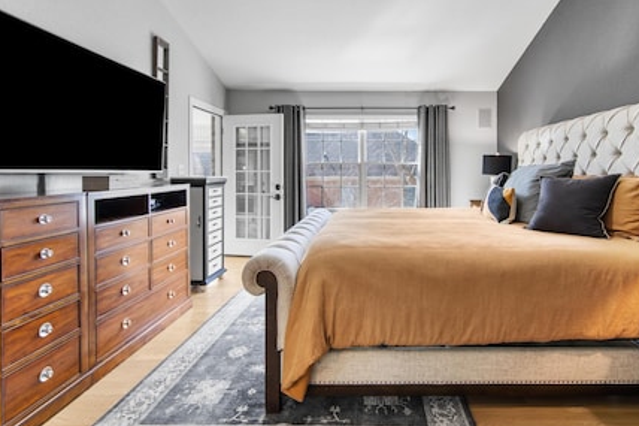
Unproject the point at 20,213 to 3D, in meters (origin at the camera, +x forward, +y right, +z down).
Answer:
(1.79, -1.23, -0.02)

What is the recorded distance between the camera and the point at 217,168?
5222 mm

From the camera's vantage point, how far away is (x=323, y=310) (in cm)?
168

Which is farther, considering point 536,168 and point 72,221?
point 536,168

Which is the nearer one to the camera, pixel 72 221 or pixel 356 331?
pixel 356 331

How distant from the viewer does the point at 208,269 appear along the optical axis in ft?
12.5

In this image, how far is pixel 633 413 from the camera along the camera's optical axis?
1.65 meters

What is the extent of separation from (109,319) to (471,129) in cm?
431

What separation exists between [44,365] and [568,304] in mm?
2321

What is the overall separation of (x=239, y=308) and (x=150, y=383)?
1.04m

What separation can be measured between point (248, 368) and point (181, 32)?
3219mm

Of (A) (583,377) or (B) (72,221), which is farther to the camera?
(B) (72,221)

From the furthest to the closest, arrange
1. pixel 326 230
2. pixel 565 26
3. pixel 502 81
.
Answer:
pixel 502 81 > pixel 565 26 > pixel 326 230

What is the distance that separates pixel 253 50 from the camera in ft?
13.5

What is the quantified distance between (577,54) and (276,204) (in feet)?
12.0

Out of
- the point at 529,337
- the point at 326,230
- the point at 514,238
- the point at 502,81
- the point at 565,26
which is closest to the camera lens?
the point at 529,337

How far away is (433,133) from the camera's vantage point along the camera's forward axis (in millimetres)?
4702

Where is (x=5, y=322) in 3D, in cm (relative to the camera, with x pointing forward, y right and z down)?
(177, -123, 42)

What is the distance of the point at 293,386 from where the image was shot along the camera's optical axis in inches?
68.0

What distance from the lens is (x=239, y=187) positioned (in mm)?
5178

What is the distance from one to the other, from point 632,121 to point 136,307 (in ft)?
10.7

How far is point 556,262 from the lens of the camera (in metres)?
1.56

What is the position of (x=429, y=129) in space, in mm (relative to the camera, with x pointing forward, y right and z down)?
(4699, 1439, -1092)
